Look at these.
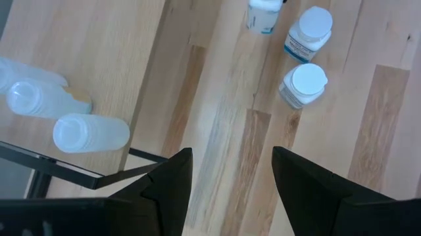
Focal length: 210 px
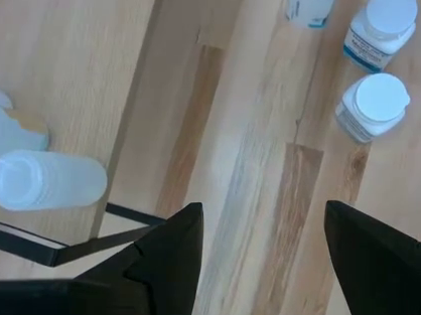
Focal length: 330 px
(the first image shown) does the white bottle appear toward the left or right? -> right
